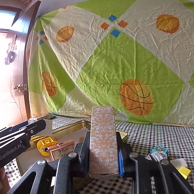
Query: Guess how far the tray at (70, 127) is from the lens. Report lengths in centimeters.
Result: 35.8 centimeters
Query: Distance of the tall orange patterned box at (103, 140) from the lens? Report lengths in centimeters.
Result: 8.9 centimeters
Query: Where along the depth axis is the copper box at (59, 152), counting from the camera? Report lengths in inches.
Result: 8.6 inches
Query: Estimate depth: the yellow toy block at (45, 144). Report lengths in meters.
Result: 0.226 meters
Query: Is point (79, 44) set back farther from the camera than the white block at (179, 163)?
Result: yes
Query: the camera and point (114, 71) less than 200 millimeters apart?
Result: no
